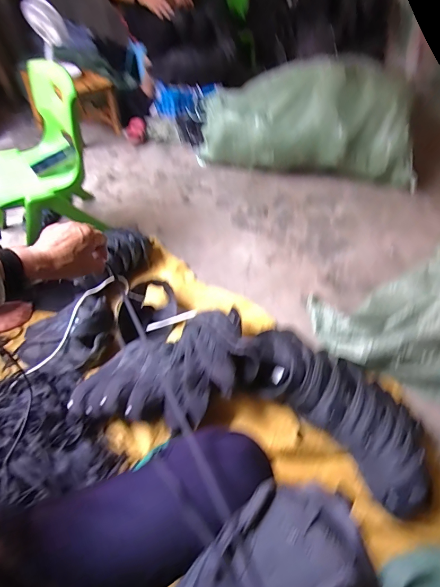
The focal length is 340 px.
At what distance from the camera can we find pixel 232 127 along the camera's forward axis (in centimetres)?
148.1

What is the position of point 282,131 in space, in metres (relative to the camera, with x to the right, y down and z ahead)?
(0.254, -0.653, 1.394)

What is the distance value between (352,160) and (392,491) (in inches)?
49.80

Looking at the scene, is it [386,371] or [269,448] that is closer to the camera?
[269,448]

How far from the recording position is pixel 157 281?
102.3 cm

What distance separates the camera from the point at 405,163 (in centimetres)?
143.1

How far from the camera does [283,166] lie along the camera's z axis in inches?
59.76

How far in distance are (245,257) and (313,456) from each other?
0.687 m

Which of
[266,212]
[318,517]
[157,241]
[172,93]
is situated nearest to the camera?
[318,517]

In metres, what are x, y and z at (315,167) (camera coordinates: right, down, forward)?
(0.422, -0.555, 1.519)

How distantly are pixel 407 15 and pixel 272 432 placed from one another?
2586 millimetres

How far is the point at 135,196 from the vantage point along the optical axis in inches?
57.60

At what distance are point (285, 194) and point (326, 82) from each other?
481 mm

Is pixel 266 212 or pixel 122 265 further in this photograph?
pixel 266 212

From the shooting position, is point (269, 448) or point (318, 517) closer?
point (318, 517)

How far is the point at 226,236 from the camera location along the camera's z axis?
130.5cm

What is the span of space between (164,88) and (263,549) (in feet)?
6.762

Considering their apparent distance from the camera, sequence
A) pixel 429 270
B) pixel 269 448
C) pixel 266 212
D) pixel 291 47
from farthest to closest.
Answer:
pixel 291 47 → pixel 266 212 → pixel 429 270 → pixel 269 448

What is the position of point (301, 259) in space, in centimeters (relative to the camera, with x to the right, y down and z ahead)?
(29.2, -12.1, 123.5)

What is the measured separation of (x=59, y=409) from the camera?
0.788m

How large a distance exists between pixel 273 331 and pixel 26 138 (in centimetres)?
161.9

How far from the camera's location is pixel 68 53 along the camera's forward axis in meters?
1.697

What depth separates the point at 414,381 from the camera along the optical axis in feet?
2.984
